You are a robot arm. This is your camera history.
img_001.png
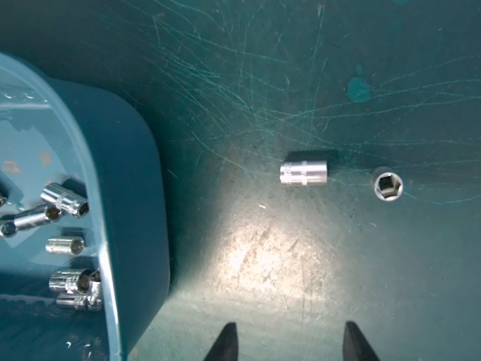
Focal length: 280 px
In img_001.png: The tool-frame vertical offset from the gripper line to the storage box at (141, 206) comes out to 17 mm up.
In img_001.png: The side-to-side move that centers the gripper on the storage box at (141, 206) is 76 mm to the left.
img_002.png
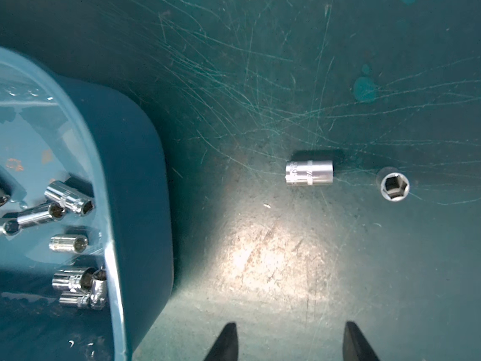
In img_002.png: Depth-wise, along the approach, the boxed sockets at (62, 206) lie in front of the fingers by 100 mm.
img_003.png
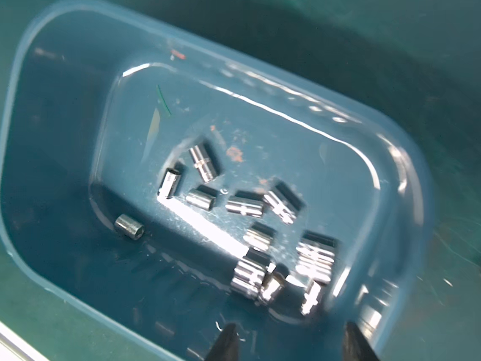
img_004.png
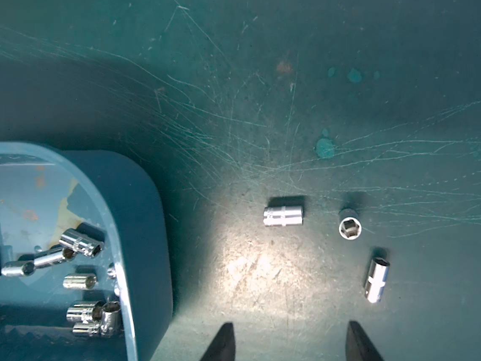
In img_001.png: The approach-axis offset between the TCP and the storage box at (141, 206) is 61 mm.
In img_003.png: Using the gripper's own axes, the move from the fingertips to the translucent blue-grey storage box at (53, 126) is 159 mm to the left, 38 mm up and 123 mm forward.
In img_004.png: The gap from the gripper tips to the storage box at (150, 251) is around 119 mm.
